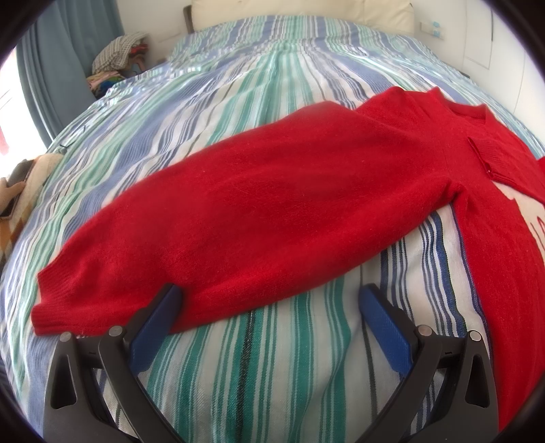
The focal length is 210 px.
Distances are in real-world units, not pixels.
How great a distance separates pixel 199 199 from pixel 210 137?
78 mm

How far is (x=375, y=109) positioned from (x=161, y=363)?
0.827 feet

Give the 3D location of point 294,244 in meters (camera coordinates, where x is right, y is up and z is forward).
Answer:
(0.012, -0.009, 0.102)

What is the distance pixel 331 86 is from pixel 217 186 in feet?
0.727

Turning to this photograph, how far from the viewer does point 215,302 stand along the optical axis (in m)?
0.094

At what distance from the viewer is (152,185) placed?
0.420 feet

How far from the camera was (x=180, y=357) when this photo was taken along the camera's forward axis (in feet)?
0.264

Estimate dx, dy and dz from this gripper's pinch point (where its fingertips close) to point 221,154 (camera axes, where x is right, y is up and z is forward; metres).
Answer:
(-0.031, 0.082, 0.002)

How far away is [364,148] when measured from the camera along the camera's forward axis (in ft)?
0.426

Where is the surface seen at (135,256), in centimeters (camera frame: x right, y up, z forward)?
(-7.8, -1.7, 10.5)

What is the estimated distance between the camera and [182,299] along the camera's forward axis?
0.316 feet

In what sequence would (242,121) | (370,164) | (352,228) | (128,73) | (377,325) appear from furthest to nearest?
1. (128,73)
2. (242,121)
3. (370,164)
4. (352,228)
5. (377,325)

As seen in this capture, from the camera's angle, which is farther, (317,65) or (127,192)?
(317,65)

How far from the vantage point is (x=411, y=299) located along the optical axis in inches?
2.98

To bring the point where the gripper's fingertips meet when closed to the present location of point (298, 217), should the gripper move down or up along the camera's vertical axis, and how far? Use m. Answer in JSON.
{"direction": "up", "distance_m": 0.039}

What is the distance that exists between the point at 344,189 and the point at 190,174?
96mm

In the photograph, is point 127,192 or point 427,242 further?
point 127,192

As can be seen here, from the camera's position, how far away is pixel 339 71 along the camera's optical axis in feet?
0.911

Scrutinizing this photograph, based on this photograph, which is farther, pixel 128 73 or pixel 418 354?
pixel 128 73

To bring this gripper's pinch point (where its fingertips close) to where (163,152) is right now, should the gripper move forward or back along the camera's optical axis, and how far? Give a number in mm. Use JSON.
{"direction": "forward", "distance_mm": 36}

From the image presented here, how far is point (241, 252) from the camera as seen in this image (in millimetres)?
103

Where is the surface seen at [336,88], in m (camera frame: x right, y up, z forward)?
(0.085, 0.175, 0.217)

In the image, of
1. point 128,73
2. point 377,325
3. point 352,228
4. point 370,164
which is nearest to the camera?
point 377,325

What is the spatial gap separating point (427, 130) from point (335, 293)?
0.179m

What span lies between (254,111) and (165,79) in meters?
0.487

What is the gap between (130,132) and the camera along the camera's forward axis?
22.6 cm

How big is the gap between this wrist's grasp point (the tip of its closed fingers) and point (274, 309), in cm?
3.9
